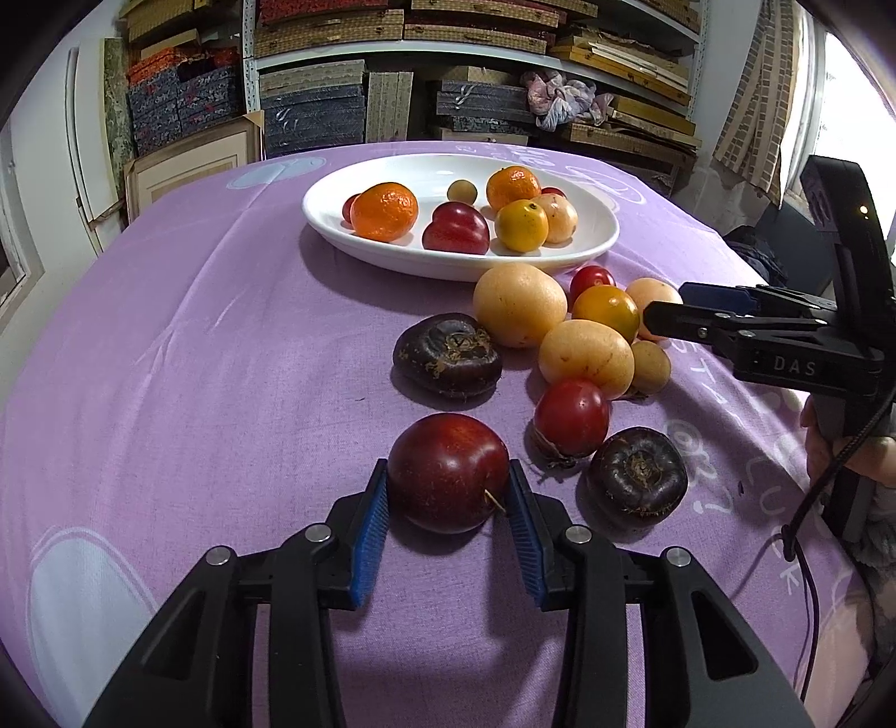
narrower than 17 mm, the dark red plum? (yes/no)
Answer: No
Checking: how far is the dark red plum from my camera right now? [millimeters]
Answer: 96 mm
